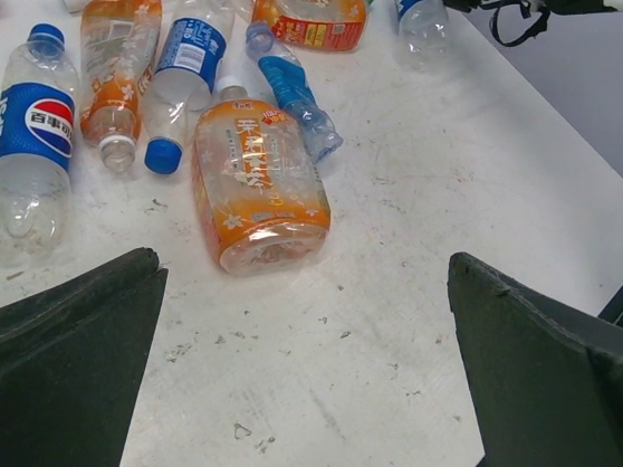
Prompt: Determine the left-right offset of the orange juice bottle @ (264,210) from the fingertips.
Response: Close to 4.1 centimeters to the left.

